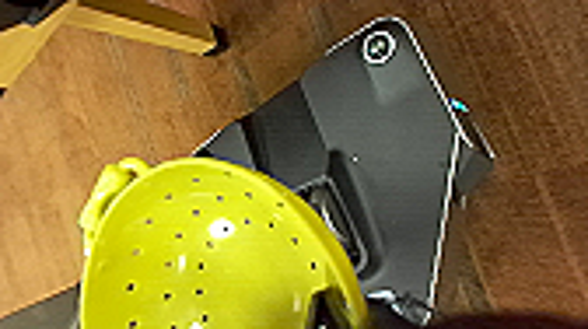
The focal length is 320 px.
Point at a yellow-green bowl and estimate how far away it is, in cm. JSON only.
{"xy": [211, 253], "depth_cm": 15.7}
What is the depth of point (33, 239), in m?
2.258
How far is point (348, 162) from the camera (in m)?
0.588
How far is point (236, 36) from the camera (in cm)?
105.7
